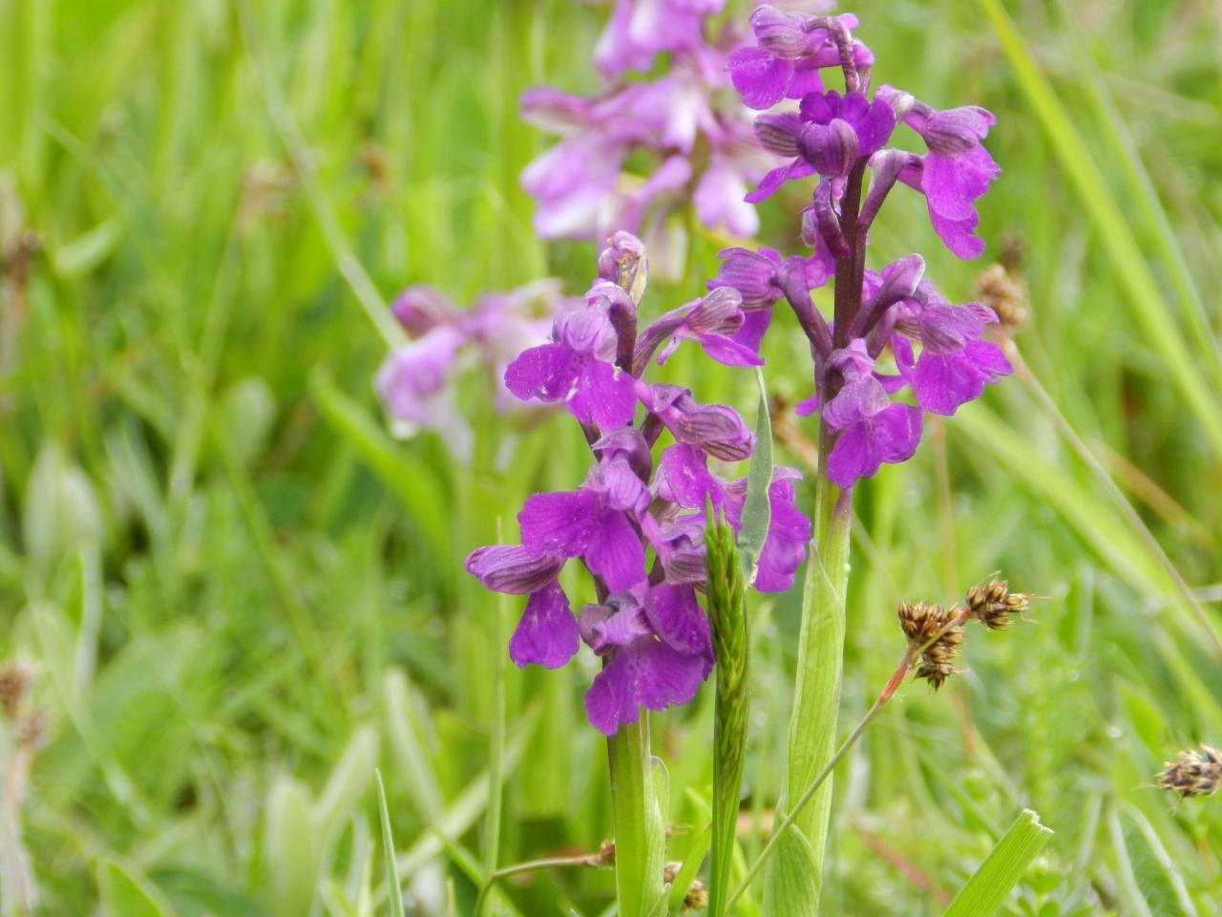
What is the depth value of the grass blade at (758, 489)?
Answer: 8.5in
Looking at this photo, what's the depth of the orchid flower cluster at (636, 497)?
Answer: 8.4in
Identify the one closer to the camera: the surface at (1047, 734) or the surface at (930, 352).
Answer: the surface at (930, 352)
At what distance from the camera does the green stem at (819, 665) appear?
Answer: 9.0in
Given 6in, is the dried seed head at (926, 631) nearer the camera than that? True or false?
Answer: false
Now find how far the orchid flower cluster at (636, 497) is from the green stem at (819, 665).
Answer: 1.2in
